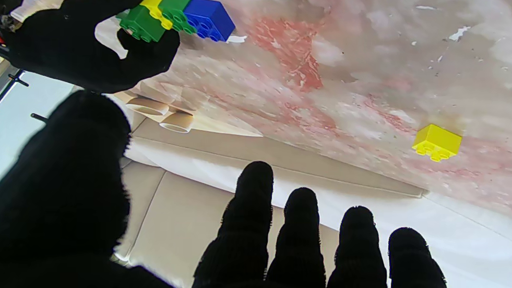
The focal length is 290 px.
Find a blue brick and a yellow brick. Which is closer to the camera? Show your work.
Blue brick: pixel (208, 18), depth ≈ 24.3 cm
Yellow brick: pixel (438, 142), depth ≈ 27.1 cm
Depths: 24.3 < 27.1
Closer to the camera: blue brick
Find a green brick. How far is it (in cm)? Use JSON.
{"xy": [176, 1], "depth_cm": 25.7}
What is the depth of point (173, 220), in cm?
64.9
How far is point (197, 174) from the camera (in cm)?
67.2
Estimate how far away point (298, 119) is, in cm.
42.9
